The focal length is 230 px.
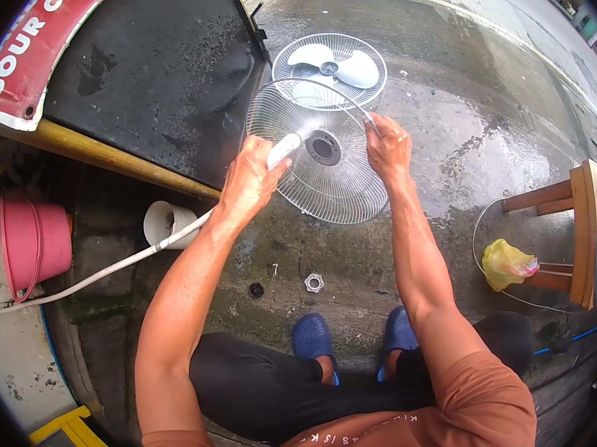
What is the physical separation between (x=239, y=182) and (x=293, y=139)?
0.382ft

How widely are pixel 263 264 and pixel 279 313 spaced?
0.541 ft

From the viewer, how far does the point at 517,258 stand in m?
0.439

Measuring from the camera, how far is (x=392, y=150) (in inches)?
13.41

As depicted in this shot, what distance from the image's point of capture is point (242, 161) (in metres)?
0.323

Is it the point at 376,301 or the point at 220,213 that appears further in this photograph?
the point at 376,301

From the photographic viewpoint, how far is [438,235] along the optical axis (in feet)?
2.113

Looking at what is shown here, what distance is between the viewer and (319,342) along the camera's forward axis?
1.929ft

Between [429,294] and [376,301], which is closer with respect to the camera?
[429,294]

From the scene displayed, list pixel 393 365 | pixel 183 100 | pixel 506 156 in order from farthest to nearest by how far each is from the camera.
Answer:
pixel 506 156 → pixel 393 365 → pixel 183 100

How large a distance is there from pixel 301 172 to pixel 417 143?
415 mm

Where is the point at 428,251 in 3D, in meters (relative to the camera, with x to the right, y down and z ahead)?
(0.209, 0.045, 0.325)

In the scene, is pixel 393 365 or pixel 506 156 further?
pixel 506 156

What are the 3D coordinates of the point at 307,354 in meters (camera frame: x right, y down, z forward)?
(0.022, 0.360, 0.559)

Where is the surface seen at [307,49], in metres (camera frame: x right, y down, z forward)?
(0.031, -0.707, 0.732)

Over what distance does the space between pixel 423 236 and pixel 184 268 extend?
1.165 feet

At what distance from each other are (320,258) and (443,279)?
1.375 feet

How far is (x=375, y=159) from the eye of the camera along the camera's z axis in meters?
0.364

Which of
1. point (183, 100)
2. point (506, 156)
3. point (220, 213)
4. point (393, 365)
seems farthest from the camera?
point (506, 156)

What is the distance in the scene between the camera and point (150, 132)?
0.323m

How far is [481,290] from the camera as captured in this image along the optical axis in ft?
1.935

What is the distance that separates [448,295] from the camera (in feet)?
0.982

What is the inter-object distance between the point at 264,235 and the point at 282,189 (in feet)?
0.515
